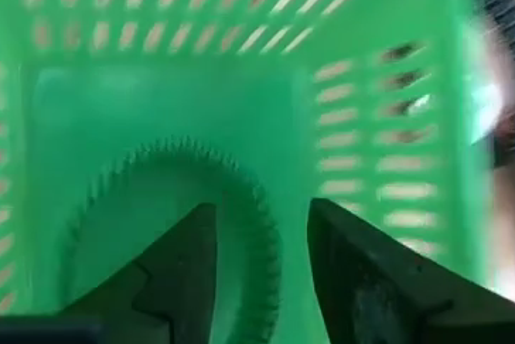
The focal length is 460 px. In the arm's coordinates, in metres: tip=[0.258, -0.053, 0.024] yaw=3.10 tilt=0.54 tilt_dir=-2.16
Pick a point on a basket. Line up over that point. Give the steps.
Basket: at (135, 65)
Going straight down, the gripper lands at: (227, 212)
Error right in the picture ≈ -0.030 m
Error up in the picture ≈ 0.043 m
Picture right, in the arm's axes = (cos(yaw), sin(yaw)) = (cos(3.10), sin(3.10)) = (-0.999, 0.042)
Picture up, in the arm's axes = (-sin(yaw), cos(yaw)) = (-0.042, -0.999)
Move = error right × picture right + error up × picture up = -0.030 × (-0.999, 0.042) + 0.043 × (-0.042, -0.999) = (0.028, -0.044) m
Goal = tip + move = (0.258, -0.053) + (0.028, -0.044) = (0.286, -0.097) m
Distance to move = √(0.028² + (-0.044)²) = 0.052 m
Already lined up (within 0.02 m)? 0.052 ≥ 0.02, so no
